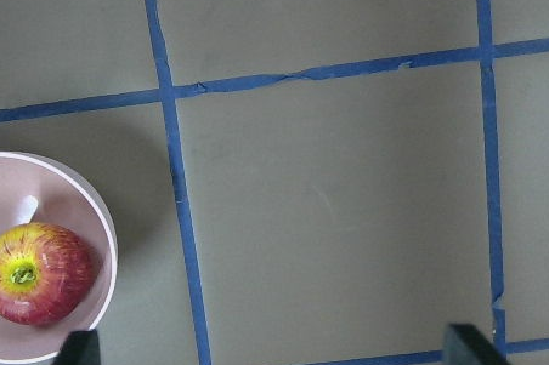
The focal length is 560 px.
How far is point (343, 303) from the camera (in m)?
0.448
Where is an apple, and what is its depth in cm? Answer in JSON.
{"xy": [38, 269], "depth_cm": 38.1}
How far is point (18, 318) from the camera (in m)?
0.383
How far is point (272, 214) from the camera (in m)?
0.437
